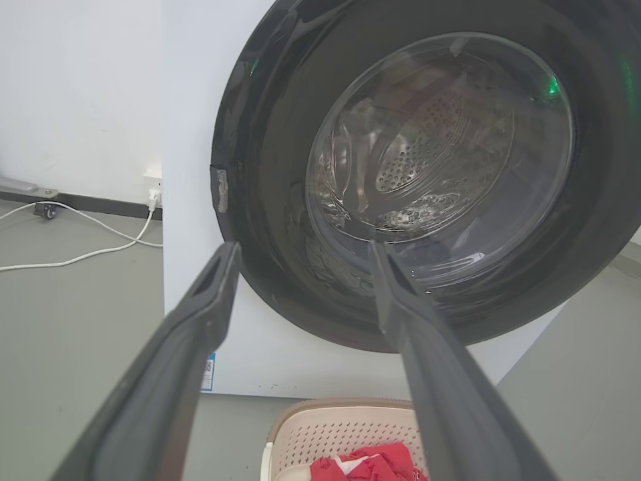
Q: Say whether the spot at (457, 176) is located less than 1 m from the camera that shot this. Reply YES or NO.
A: YES.
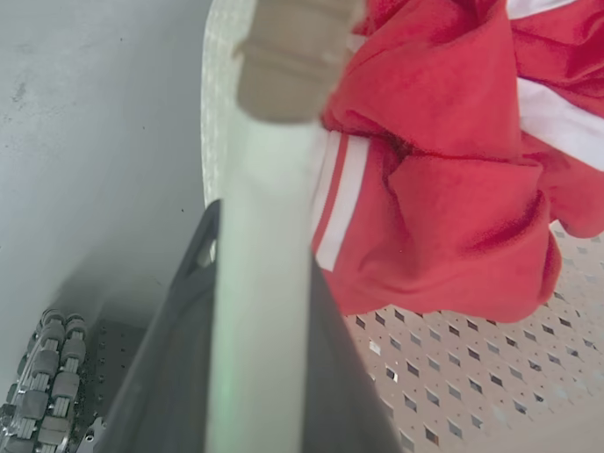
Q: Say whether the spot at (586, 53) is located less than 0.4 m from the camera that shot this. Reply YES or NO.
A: YES.
